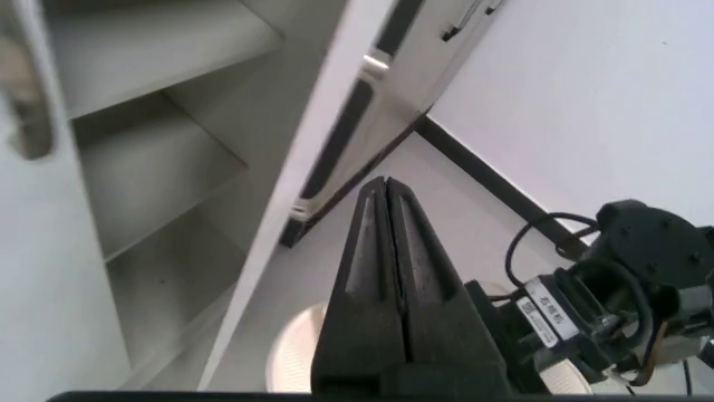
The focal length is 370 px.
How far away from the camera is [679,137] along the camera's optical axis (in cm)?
88.9

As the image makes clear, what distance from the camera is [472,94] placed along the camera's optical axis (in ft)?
3.609

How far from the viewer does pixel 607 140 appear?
974mm

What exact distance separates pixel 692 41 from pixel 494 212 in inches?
24.98

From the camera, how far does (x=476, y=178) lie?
124.1cm

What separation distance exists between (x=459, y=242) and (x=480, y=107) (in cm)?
41.4

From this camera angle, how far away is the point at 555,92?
981 mm

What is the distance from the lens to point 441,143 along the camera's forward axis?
1.242 meters

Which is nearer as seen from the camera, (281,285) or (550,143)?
(281,285)

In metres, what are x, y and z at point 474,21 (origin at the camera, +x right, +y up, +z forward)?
(0.257, 0.390, 0.776)

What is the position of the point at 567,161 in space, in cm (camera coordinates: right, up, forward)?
(62.0, 12.6, 105.8)

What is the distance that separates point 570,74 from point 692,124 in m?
0.297

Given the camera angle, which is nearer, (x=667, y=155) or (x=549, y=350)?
(x=549, y=350)

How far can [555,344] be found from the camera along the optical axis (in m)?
0.256

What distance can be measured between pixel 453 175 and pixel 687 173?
0.603m

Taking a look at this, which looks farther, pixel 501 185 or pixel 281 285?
pixel 501 185

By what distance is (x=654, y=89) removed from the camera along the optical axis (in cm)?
86.7

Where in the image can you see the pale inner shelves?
(145, 145)
